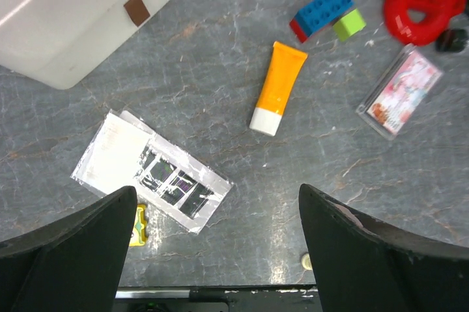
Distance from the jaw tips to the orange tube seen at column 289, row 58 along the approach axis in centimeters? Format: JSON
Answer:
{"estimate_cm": 24.5}
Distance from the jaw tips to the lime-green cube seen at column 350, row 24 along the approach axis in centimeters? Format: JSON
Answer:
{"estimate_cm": 27.0}
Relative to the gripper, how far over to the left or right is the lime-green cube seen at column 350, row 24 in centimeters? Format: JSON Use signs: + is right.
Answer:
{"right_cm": 16.8}
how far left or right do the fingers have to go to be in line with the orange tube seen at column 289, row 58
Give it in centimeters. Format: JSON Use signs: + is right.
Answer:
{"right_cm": 9.2}
